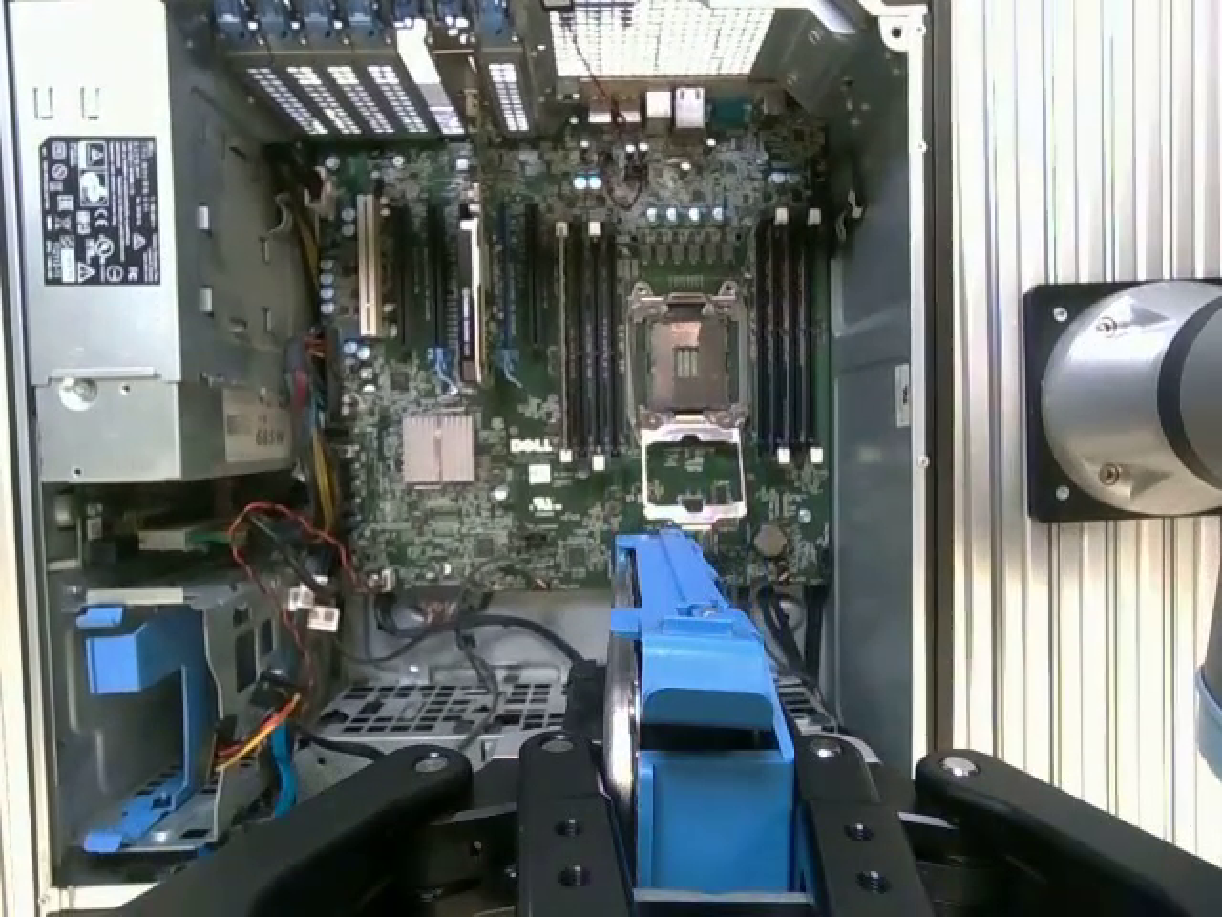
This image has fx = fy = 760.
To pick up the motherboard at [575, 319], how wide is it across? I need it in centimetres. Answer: 31.8 centimetres
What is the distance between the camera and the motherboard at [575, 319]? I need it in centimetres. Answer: 48.6 centimetres
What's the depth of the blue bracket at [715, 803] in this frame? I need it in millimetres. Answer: 101 millimetres
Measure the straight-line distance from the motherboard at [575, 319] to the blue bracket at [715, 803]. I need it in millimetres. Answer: 412 millimetres
